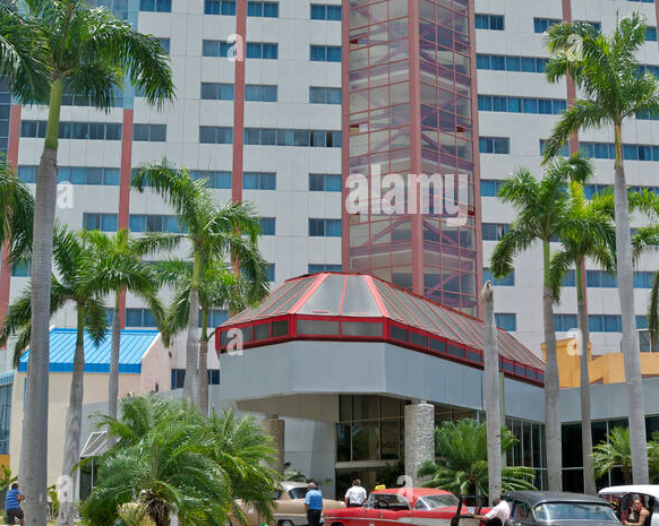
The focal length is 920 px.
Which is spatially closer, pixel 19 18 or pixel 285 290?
pixel 19 18

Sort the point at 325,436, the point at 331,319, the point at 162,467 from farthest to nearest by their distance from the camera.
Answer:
the point at 325,436
the point at 331,319
the point at 162,467

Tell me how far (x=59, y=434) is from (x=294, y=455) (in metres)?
16.1

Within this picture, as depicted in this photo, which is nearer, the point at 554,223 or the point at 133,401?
the point at 133,401

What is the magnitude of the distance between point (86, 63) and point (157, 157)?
41046mm

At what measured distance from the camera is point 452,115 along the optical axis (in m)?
64.4

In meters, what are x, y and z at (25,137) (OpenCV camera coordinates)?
(-20.96, -8.75, 65.85)

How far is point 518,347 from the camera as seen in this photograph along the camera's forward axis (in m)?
47.2

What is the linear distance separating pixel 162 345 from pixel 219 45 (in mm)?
25228

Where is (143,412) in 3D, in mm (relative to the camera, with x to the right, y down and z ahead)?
(-3023, 2445, 15452)

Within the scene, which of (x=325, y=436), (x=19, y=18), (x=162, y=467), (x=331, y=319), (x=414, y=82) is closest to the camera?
(x=162, y=467)

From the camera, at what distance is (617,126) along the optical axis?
2961 centimetres

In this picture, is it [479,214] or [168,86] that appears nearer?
[168,86]

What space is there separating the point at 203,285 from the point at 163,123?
34398mm

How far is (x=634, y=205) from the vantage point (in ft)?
114

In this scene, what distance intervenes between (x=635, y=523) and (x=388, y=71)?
49.7 m

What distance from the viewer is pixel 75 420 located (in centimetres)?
3494

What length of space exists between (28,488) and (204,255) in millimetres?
13294

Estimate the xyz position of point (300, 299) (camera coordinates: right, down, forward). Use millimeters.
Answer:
(-980, 1275, 32849)

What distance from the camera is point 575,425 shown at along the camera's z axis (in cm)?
4568

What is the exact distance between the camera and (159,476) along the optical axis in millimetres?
14423

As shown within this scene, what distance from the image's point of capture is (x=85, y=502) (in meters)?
14.7

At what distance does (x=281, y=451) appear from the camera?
1380 inches
